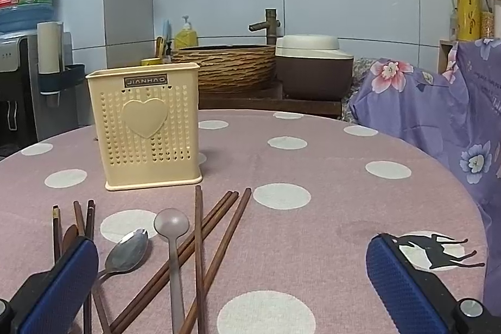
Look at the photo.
What's the actual width across the beige perforated utensil holder at (144, 109)? Report lengths in centimeters.
13 cm

Tell me: the metal spoon at (171, 224) or the beige perforated utensil holder at (144, 109), which is nearer the camera?
the metal spoon

Estimate depth: the plain brown wooden chopstick at (192, 315). Report lengths in centimeters.
22 cm

Could you estimate how far the wicker basket at (244, 67) is from the camera? Report lengths in centimeters.
103 cm

